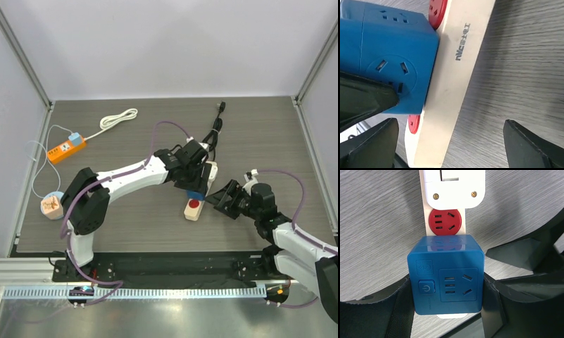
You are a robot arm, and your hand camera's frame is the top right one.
- Along the gripper's forward direction, how far do the fingertips have left to the cube located at (382, 64) in inches?
- About 0.7 inches
- how far forward must the claw go to be level with the cream socket strip located at (462, 44)
Report lengths in inches.
- About 1.5 inches
- For the next grasp on the cube located at (382, 64), shift left or shift right?
- Left
